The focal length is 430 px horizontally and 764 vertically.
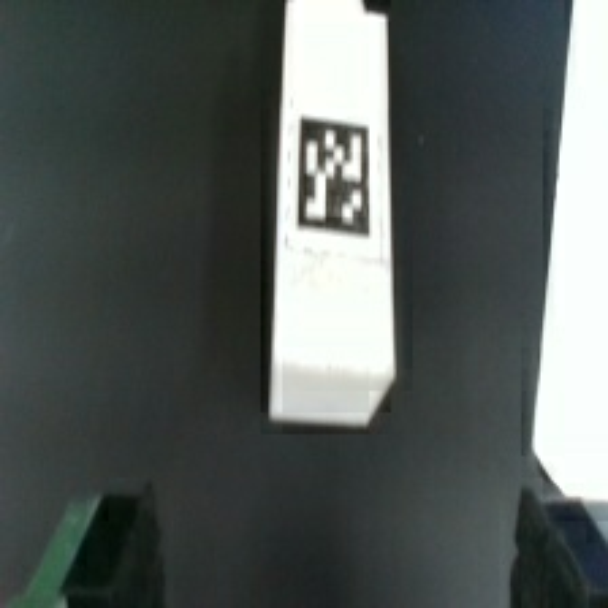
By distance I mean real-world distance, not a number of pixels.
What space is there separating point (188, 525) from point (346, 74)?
0.084m

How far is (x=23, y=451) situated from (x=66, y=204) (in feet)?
0.145

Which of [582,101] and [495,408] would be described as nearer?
[495,408]

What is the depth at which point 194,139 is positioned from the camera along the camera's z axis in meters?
0.146

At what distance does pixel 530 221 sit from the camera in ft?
0.506

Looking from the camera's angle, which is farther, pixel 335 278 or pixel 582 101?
pixel 582 101

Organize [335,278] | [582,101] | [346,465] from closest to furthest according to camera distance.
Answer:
[335,278], [346,465], [582,101]

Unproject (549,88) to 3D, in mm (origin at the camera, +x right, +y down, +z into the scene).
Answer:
(95, -47, 169)

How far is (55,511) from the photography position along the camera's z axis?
11.8 centimetres

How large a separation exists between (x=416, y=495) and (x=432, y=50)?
0.096 metres

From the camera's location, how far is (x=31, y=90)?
14.3 cm

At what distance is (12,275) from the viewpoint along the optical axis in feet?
0.426

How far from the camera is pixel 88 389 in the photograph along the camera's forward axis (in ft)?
0.411

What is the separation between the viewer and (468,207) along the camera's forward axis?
15.3 centimetres

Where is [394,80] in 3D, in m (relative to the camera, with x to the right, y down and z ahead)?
(0.032, -0.046, 0.161)

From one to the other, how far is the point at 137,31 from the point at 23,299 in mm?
64

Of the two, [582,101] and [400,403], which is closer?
[400,403]

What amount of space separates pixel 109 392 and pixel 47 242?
0.035 meters

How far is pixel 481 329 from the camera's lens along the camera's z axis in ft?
0.469

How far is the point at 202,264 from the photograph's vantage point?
0.137 metres

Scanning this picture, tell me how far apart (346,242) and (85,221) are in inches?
3.33

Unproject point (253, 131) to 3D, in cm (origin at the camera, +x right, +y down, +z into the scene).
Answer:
(-1.9, -3.3, 15.0)

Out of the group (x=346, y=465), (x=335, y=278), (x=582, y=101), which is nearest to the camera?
(x=335, y=278)
